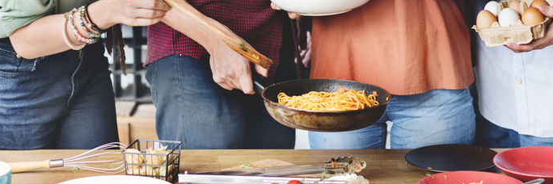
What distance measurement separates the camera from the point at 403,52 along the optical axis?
2241mm

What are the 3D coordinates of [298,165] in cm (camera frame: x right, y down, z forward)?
(5, 18, 193)

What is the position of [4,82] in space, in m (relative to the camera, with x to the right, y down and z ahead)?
(-0.77, -0.03, 2.37)

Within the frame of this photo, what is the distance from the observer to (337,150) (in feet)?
7.20

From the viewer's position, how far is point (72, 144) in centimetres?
253

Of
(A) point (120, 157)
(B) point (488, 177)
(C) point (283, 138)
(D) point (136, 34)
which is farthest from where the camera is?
(D) point (136, 34)

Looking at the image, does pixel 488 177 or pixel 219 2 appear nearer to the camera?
pixel 488 177

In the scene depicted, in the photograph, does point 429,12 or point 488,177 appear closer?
point 488,177

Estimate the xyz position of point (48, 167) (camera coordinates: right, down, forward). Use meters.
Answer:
(-0.55, 0.18, 2.01)

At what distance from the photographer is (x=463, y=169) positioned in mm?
1920

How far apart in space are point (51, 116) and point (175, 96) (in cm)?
38

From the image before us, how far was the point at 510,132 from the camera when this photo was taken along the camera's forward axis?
94.8 inches

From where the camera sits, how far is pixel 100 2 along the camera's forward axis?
2.19 meters

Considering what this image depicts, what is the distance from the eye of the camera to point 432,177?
1.75 meters

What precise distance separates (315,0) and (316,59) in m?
0.34

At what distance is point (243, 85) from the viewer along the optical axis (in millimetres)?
2225

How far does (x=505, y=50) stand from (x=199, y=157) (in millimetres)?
944

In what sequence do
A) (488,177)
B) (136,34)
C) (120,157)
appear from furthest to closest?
(136,34)
(120,157)
(488,177)

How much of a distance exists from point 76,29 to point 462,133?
112 cm

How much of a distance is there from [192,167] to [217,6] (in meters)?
0.52

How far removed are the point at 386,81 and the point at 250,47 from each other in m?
0.46

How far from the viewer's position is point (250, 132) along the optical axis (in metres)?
2.57
